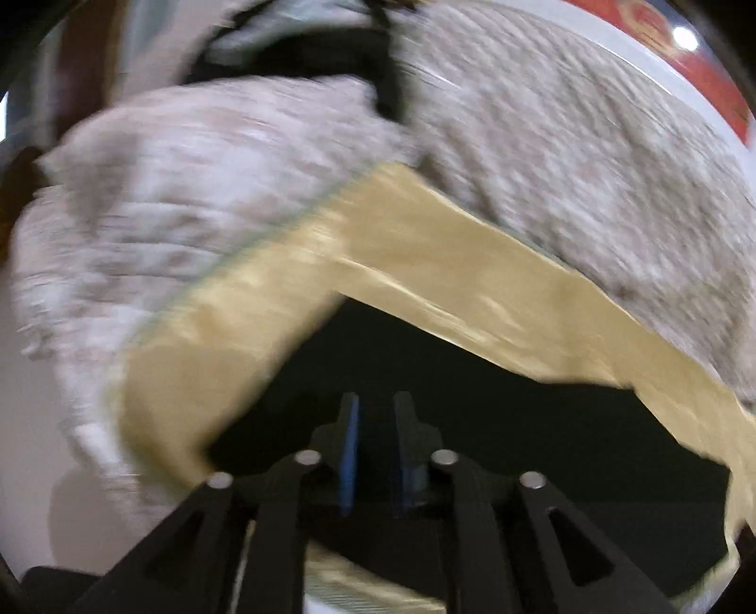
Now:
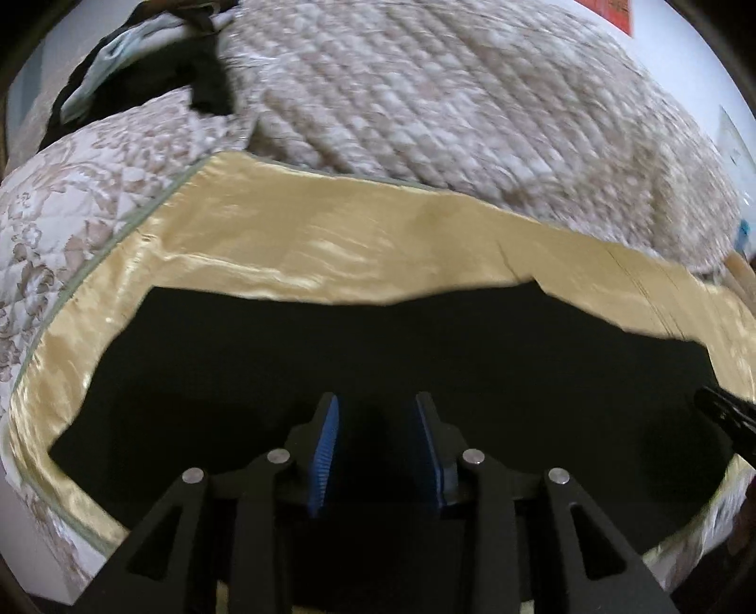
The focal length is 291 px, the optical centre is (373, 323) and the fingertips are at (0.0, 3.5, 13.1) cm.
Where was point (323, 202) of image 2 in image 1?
[483, 251]
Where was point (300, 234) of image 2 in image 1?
[470, 282]
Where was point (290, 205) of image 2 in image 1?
[458, 246]
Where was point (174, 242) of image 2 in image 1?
[352, 247]
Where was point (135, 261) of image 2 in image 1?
[312, 253]
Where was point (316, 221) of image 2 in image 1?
[481, 272]
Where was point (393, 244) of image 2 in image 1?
[536, 316]
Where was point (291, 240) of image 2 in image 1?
[463, 285]
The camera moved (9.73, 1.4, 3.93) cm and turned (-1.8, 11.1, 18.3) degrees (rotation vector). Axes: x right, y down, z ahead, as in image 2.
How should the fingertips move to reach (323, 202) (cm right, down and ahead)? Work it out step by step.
Match in image 1: (483, 251)
Lens distortion: too large to triangulate
Depth by eye ≈ 32.3 cm
Right of the camera ≈ -5.9 cm
Down from the camera ≈ -14.5 cm
From the fingertips = (right, down, depth) - fingertips = (-5.9, -14.5, 32.3) - (0.0, 3.5, 13.1) = (-5.9, -18.0, 19.2) cm
Would closing now pinch that exact spot? no
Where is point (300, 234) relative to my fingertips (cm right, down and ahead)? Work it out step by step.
Match in image 1: (470, 282)
Lens distortion: too large to triangulate
Depth by eye ≈ 27.0 cm
Right of the camera ≈ -7.2 cm
Down from the camera ≈ -8.7 cm
From the fingertips = (right, down, depth) - fingertips = (-7.2, -8.7, 27.0) - (0.0, 3.5, 13.1) = (-7.2, -12.2, 13.9) cm
Would closing now pinch that exact spot? no
